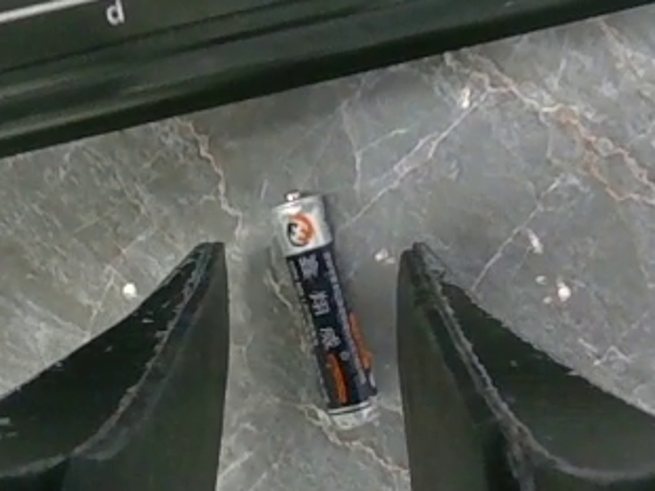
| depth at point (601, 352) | 17.4 centimetres |
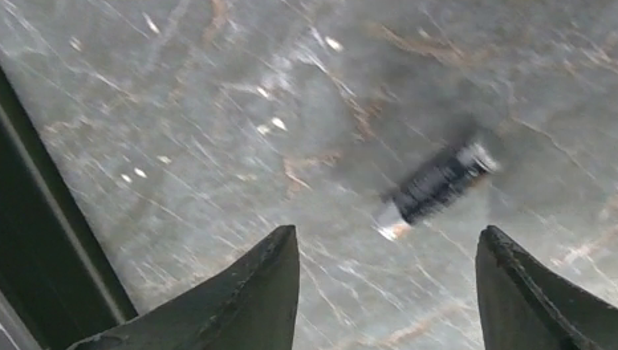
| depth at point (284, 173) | 17.5 centimetres |
